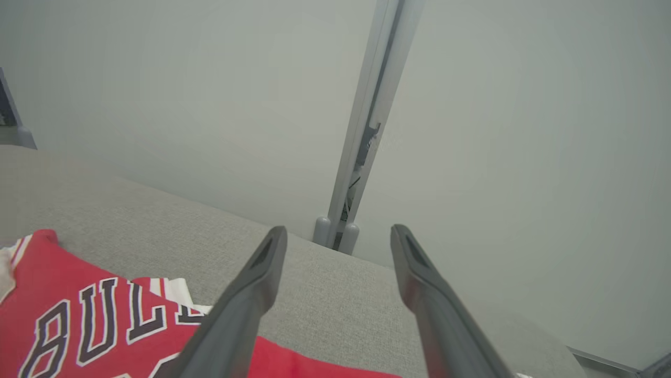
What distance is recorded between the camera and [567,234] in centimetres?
57.2

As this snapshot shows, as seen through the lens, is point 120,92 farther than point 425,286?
Yes

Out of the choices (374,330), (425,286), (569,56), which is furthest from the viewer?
(569,56)

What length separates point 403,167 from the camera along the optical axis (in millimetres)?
599

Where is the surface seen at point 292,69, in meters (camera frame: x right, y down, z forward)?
(-0.091, -0.297, 0.549)

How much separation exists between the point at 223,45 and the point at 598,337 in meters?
1.21

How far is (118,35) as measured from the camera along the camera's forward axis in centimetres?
58.9

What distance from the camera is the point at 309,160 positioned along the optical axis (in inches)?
24.78

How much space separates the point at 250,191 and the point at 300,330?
19.47 inches

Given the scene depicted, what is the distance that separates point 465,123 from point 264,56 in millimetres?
446

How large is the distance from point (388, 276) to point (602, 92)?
1.713 feet

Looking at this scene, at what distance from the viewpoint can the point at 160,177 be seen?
0.74 meters

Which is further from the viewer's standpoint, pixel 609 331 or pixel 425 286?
pixel 609 331

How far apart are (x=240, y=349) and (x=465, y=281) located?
73.9cm

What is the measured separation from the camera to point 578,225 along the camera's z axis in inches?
21.94

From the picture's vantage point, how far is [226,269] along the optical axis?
344mm

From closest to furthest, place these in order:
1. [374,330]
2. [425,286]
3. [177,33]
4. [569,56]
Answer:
[425,286] < [374,330] < [569,56] < [177,33]

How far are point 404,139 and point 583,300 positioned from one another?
0.62 meters

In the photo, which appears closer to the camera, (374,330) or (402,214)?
(374,330)

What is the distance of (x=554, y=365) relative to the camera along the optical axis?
29.3cm

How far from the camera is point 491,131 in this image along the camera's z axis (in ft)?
1.72

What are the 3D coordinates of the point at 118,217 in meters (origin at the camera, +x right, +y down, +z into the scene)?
(-0.349, 0.015, 0.408)

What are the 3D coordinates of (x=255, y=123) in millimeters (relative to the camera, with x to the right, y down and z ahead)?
(-193, -203, 617)
